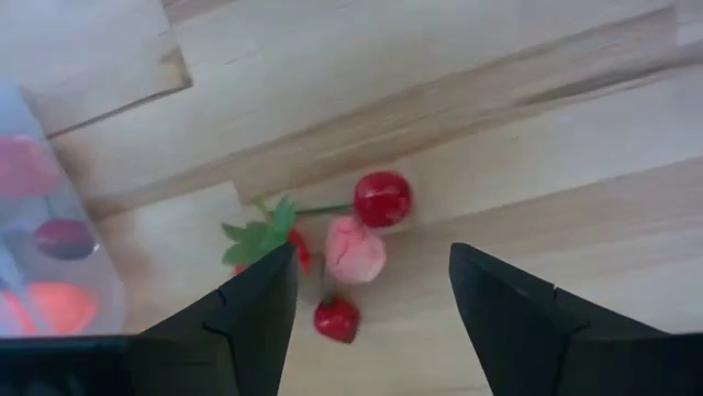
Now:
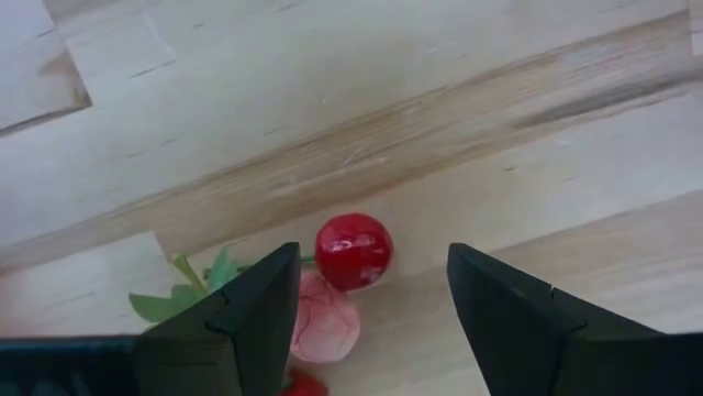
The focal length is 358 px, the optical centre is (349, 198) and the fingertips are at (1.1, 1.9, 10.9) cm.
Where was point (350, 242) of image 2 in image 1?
[380, 195]
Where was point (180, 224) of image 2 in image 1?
[252, 177]
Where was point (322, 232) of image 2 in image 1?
[358, 186]
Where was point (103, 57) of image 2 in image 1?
[206, 49]
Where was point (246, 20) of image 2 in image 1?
[310, 18]
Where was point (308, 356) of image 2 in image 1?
[344, 277]
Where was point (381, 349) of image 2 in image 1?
[404, 280]
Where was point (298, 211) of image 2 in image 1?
[341, 169]
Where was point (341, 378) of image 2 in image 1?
[371, 302]
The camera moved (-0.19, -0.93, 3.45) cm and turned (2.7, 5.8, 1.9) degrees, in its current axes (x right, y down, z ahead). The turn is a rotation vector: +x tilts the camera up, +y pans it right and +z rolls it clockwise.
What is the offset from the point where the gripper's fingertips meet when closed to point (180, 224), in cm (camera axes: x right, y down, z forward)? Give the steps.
Same point in image 1: (252, 177)
Lens distortion: small
With the camera's turn undone = (252, 177) rotated by (-2.7, -5.8, -1.9) degrees = (212, 197)
Parallax in x = 212 - 180 = 32 px
Pixels from centre = 212 - 349 = -137 px
Depth = (focal length * move right - pixels from centre * move ahead) / parallax = (358 * (-0.19) - (-137) * 3.45) / 32 = (-68.02 - (-472.65)) / 32 = 404.63 / 32 = 12.6 cm
Right of the camera = (x - centre x) * depth / focal length = (180 - 349) * 12.6 / 358 = -5.9 cm
Down from the camera = (y - centre y) * depth / focal length = (224 - 198) * 12.6 / 358 = 0.9 cm
Offset = (right, down, depth) - fingertips = (-5.9, 0.9, 12.6) - (1.1, 1.9, 10.9) = (-7.0, -1.0, 1.7) cm
Would the fingertips close on that exact spot? no
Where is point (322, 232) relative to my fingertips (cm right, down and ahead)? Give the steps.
Same point in image 1: (358, 186)
Lens distortion: small
With the camera's turn undone = (358, 186) rotated by (-2.7, -5.8, -1.9) degrees = (322, 203)
Parallax in y = 203 - 232 = -29 px
Pixels from centre = 203 - 198 = 5 px
Depth = (focal length * move down - pixels from centre * move ahead) / parallax = (358 * (-0.93) - 5 * 3.45) / (-29) = (-332.94 - 17.25) / (-29) = -350.19 / (-29) = 12.1 cm
Right of the camera = (x - centre x) * depth / focal length = (322 - 349) * 12.1 / 358 = -0.9 cm
Down from the camera = (y - centre y) * depth / focal length = (232 - 198) * 12.1 / 358 = 1.1 cm
Offset = (right, down, depth) - fingertips = (-0.9, 1.1, 12.1) - (1.1, 1.9, 10.9) = (-2.0, -0.8, 1.2) cm
Would the fingertips close on that exact spot? maybe
